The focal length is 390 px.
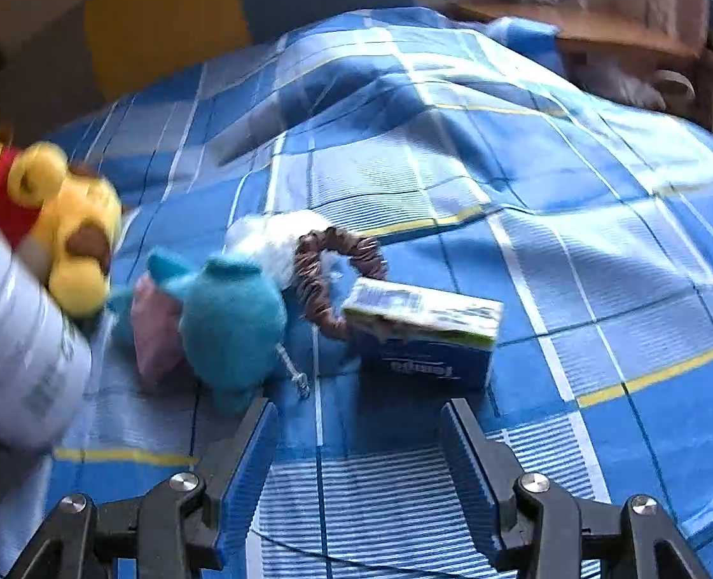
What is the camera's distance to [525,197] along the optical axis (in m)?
0.291

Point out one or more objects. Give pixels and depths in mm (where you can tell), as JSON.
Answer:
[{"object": "teal plush", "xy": [233, 315], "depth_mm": 187}, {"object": "brown scrunchie", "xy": [332, 271]}, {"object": "small carton", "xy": [424, 339], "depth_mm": 174}]

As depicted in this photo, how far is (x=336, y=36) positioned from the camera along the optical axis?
1.666ft

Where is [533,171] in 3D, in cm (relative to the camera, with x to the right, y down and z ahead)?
(15.6, -10.6, 31.0)

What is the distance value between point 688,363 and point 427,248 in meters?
0.197

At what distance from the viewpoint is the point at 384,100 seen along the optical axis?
0.389 metres

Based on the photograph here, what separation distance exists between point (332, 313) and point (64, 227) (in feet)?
0.776

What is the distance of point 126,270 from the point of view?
1.032 ft

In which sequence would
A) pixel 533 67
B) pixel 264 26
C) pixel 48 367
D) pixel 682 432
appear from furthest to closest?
1. pixel 264 26
2. pixel 533 67
3. pixel 48 367
4. pixel 682 432

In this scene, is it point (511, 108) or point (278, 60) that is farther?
point (278, 60)

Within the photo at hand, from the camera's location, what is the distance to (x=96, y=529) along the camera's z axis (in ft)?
0.189

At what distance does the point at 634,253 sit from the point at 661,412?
0.390 feet

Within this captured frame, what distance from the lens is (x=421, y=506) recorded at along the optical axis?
6.37 inches

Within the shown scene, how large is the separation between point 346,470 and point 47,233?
292 mm

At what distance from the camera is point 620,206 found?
266mm

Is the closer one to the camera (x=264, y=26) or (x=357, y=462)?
(x=357, y=462)

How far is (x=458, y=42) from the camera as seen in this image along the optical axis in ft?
1.689

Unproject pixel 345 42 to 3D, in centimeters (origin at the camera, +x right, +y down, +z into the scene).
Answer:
(-1.6, -35.7, 48.3)
